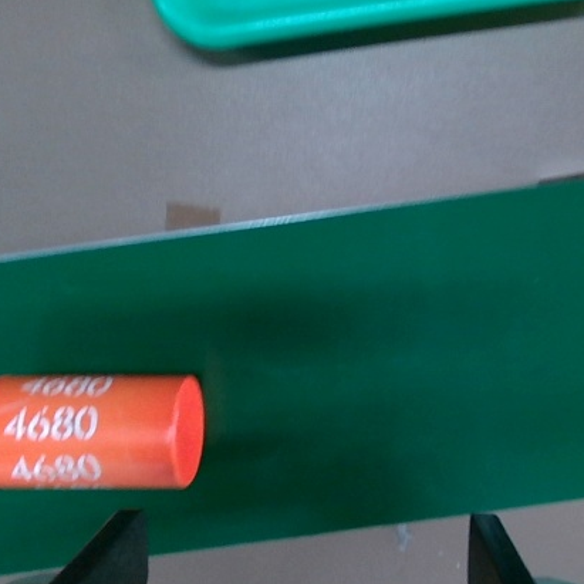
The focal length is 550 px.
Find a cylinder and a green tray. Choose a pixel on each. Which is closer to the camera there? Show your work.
Cylinder: pixel (53, 431), depth ≈ 20.6 cm
Green tray: pixel (583, 338), depth ≈ 24.5 cm
Depths: 20.6 < 24.5
Closer: cylinder
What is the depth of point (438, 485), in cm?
25.8
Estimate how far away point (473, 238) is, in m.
0.235
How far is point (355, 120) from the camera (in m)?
0.289
